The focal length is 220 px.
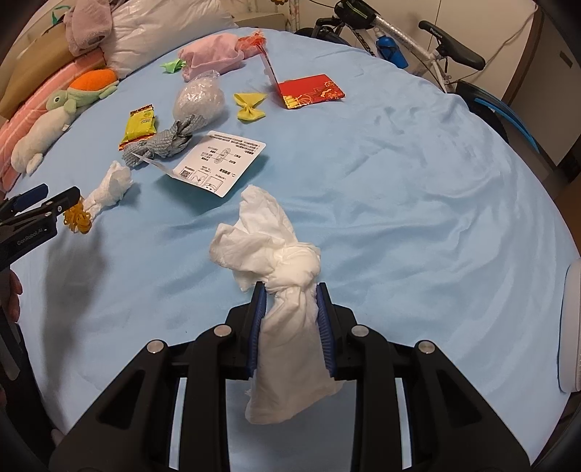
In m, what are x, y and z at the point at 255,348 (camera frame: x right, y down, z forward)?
(-0.013, 0.044, 0.077)

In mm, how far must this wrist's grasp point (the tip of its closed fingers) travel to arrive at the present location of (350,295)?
52

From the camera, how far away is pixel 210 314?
15.1cm

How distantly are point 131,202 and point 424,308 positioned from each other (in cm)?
30.3

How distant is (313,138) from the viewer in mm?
232

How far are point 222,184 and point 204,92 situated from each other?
0.13 m

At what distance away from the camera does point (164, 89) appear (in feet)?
1.09

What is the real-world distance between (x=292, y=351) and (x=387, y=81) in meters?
0.44

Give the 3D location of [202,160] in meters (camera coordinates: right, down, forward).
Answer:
(-0.093, -0.078, 0.217)

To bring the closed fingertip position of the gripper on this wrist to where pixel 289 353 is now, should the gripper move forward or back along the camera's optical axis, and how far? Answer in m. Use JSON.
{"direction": "back", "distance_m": 0.040}

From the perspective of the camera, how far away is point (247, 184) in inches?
8.04

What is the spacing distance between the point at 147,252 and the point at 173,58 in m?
0.64

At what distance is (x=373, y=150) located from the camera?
0.733 ft

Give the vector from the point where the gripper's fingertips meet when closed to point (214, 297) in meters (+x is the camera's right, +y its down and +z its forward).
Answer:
(-0.058, 0.012, 0.028)

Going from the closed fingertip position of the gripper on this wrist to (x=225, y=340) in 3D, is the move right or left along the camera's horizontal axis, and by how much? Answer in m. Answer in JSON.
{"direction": "left", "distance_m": 0.024}

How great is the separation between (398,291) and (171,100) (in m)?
0.43

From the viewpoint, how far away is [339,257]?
16.8 cm

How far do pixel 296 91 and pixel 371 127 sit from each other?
12.4 centimetres

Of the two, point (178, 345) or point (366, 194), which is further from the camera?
point (366, 194)

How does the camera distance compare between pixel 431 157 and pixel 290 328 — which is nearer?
pixel 290 328

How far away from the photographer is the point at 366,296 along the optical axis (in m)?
0.15

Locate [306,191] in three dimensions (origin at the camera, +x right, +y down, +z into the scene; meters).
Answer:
(0.014, -0.037, 0.197)

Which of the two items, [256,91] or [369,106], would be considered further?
[256,91]

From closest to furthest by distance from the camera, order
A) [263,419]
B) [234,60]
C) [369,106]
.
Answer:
[263,419]
[369,106]
[234,60]

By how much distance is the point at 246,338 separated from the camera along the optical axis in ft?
0.24

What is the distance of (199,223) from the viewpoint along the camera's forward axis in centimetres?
18.2

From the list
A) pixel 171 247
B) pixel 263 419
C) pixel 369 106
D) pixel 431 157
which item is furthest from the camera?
pixel 369 106
